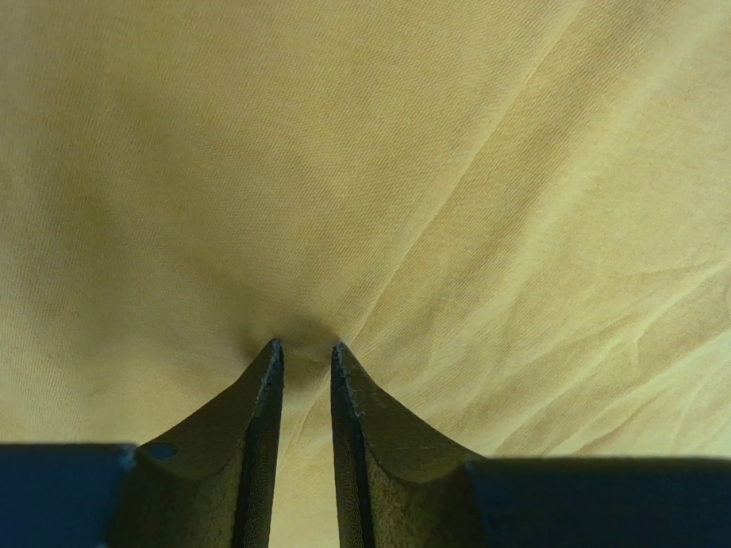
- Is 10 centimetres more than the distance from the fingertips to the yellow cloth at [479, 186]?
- Yes
